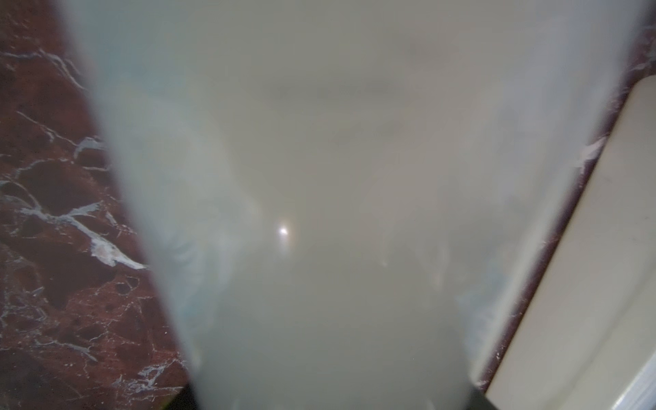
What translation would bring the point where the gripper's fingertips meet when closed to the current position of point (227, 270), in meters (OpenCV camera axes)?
(-0.084, 0.001, 0.098)

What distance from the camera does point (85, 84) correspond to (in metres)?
0.140

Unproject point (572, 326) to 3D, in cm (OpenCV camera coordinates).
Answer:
(19.0, 8.8, 17.8)

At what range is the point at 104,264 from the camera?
0.611 feet

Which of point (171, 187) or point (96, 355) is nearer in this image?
point (171, 187)

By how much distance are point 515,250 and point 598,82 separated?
123 mm

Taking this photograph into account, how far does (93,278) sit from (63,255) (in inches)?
1.06

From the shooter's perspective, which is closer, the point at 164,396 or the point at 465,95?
the point at 465,95

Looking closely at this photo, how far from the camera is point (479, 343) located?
235 mm

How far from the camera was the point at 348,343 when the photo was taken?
22.1 cm

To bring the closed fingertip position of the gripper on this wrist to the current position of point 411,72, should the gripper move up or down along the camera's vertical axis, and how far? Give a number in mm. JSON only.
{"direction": "up", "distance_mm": 128}

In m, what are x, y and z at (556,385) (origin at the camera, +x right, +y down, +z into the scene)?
(0.186, 0.138, 0.186)

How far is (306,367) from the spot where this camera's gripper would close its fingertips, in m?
0.159

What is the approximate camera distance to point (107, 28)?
130 mm

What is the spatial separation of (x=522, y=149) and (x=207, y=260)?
0.830ft

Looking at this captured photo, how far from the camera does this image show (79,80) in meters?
0.139

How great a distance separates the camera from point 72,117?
5.78 inches

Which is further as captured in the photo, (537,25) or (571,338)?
(571,338)

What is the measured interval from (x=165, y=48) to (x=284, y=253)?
0.148 metres

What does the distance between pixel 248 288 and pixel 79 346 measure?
0.177 meters

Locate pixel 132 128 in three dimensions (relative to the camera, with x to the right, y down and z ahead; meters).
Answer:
(-0.128, -0.047, 0.150)

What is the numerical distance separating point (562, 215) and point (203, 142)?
0.281 metres

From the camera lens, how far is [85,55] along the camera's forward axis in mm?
135

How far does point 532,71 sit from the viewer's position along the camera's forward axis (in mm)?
147

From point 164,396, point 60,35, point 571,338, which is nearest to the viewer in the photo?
point 60,35

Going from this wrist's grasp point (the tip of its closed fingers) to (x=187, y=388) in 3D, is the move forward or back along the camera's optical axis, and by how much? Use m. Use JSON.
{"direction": "back", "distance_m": 0.028}

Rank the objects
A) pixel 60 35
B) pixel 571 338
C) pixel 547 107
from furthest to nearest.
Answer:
pixel 571 338, pixel 547 107, pixel 60 35
